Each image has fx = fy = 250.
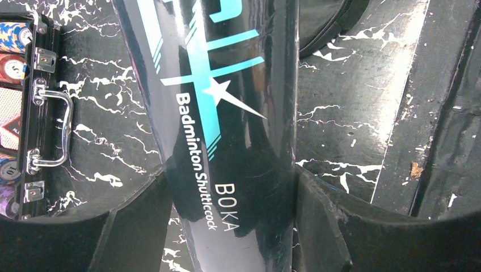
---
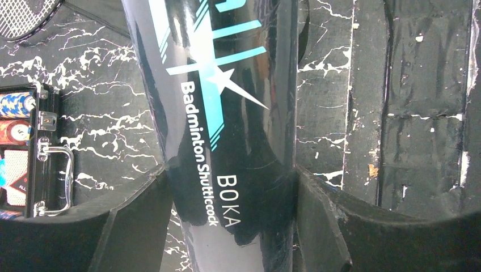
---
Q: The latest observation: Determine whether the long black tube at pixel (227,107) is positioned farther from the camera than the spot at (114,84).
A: No.
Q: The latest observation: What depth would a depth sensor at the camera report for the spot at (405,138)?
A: 24.0cm.
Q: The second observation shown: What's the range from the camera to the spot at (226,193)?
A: 9.9cm.
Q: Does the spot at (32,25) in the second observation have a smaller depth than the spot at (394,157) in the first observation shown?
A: No.
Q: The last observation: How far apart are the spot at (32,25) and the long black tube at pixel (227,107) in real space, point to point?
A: 51.2cm.
